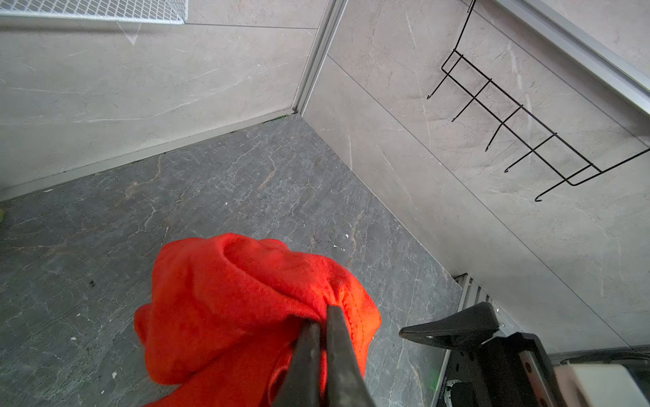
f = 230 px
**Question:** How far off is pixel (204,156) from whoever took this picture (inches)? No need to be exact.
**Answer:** Approximately 20 inches

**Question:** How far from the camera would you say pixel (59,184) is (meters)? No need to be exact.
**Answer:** Approximately 0.38 meters

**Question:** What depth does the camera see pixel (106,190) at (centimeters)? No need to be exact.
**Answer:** Approximately 40 centimeters

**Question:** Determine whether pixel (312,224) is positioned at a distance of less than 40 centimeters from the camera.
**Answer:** No

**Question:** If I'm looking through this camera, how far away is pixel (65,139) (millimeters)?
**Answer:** Approximately 371 millimeters

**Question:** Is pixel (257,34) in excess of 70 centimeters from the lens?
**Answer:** No

